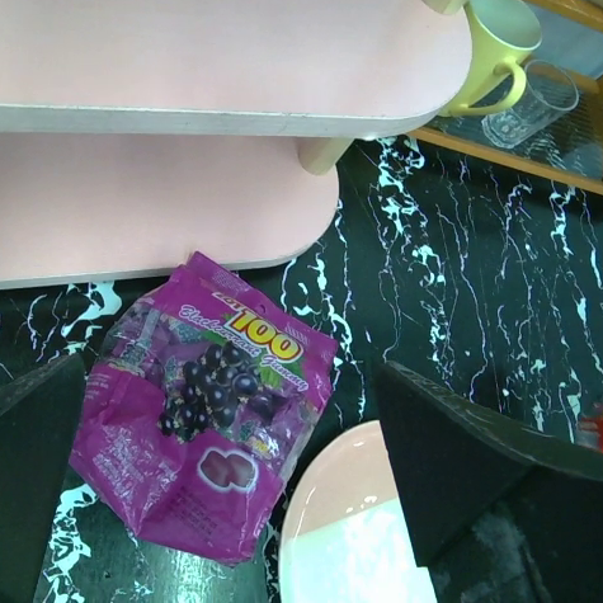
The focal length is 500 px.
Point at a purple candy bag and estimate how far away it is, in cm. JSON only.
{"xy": [208, 387], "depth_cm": 30.0}
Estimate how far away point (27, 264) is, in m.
0.33
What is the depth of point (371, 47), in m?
0.25
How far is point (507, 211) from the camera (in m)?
0.53
